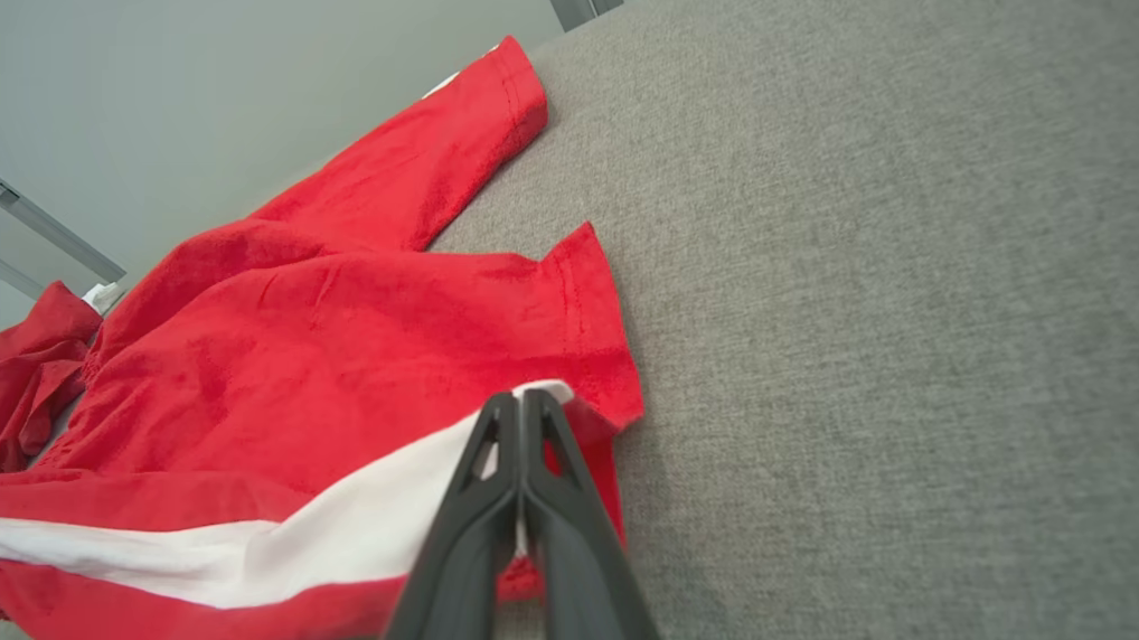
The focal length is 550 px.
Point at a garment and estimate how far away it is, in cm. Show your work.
Pixel: (196, 545)
Edge pixels: (19, 625), (603, 258)
Span in pixels = sqrt((603 - 19)**2 + (625 - 258)**2) = 690 px
Physical span ~ 23.5 cm
Depth = focal length * physical span / span in pixels = 550 * 23.5 / 690 = 18.7 cm
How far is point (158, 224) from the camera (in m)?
0.875
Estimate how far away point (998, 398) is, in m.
0.108
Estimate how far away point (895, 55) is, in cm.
17.0
